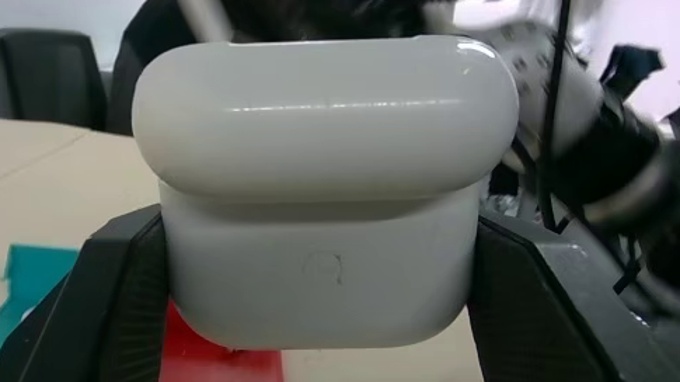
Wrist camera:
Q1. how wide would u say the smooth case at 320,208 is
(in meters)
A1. 0.049 m

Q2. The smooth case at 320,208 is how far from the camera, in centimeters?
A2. 8.3 cm

